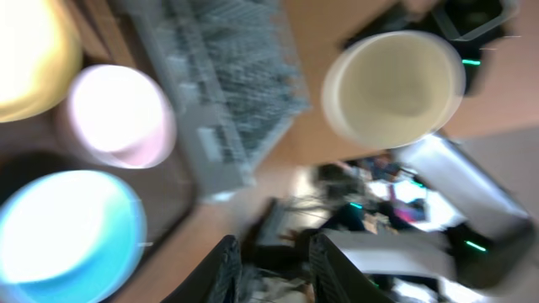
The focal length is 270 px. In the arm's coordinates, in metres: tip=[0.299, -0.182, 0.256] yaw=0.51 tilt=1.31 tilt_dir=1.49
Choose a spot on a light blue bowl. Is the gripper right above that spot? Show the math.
Light blue bowl: pixel (96, 277)
Going straight down, the gripper lands: left of the picture
Gap right in the picture ≈ 0.101 m
Gap up in the picture ≈ -0.002 m
Picture right, in the arm's axes = (cos(yaw), sin(yaw)) = (cos(0.51), sin(0.51)) = (0.873, 0.488)
Picture up, in the arm's axes = (-sin(yaw), cos(yaw)) = (-0.488, 0.873)
Move = gap right * picture right + gap up * picture up = 0.101 * (0.873, 0.488) + (-0.002) * (-0.488, 0.873) = (0.089, 0.048) m
Target = tip + move = (0.299, -0.182) + (0.089, 0.048) = (0.388, -0.134) m
Distance to move = sqrt(0.089^2 + 0.048^2) = 0.101 m
Lined up (within 0.02 m)? 0.101 >= 0.02, so no
